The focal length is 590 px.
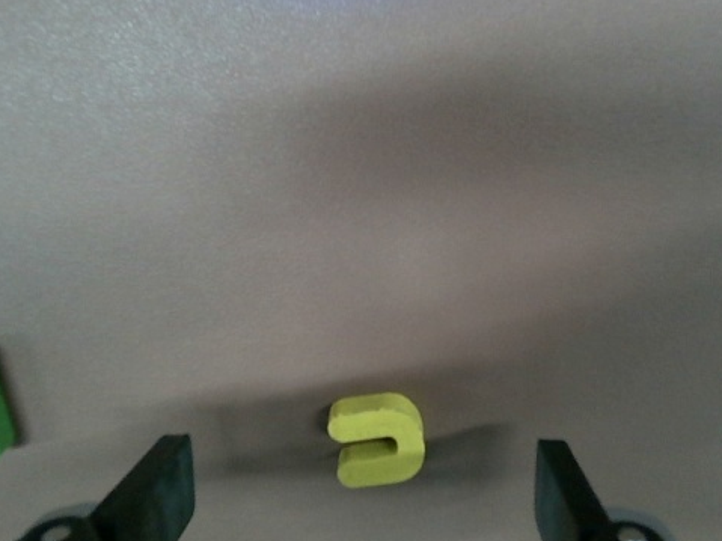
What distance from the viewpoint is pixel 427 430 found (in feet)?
0.527

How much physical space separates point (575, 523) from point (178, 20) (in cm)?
13.7

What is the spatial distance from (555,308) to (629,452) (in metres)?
0.049

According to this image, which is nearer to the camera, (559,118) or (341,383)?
(559,118)

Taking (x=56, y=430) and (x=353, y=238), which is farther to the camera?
(x=56, y=430)

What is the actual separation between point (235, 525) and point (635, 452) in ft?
0.378

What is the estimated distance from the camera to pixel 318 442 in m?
0.164

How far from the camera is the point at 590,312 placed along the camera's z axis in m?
0.147

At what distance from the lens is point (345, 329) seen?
0.153m

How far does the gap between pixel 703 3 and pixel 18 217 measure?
17.1 centimetres

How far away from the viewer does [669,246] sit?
0.140 metres

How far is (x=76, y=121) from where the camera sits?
0.142 meters

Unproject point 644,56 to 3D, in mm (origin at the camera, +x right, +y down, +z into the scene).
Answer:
(65, -49, 127)

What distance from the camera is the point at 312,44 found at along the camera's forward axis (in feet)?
0.433

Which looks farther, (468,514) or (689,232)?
(468,514)

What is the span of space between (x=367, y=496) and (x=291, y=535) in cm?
2.6

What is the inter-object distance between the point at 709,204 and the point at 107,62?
148 mm

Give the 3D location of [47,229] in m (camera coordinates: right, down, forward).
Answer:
(-0.078, -0.010, 0.151)

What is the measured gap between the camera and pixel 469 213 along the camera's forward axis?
0.463 ft

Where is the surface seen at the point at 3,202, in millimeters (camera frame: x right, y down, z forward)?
(-88, -17, 149)

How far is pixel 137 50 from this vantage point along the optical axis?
0.444 ft
